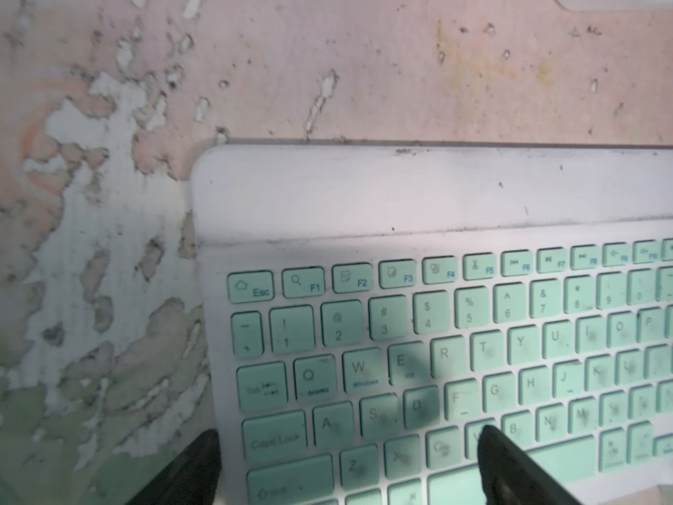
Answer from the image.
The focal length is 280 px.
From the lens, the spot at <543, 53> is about 103mm away.
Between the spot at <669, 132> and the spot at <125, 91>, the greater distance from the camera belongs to the spot at <669, 132>.
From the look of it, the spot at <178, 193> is 89mm from the camera.
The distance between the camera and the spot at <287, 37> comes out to 91mm.
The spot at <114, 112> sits 86mm from the camera.
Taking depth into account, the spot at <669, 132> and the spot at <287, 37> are 158mm apart.
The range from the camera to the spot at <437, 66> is 98mm.
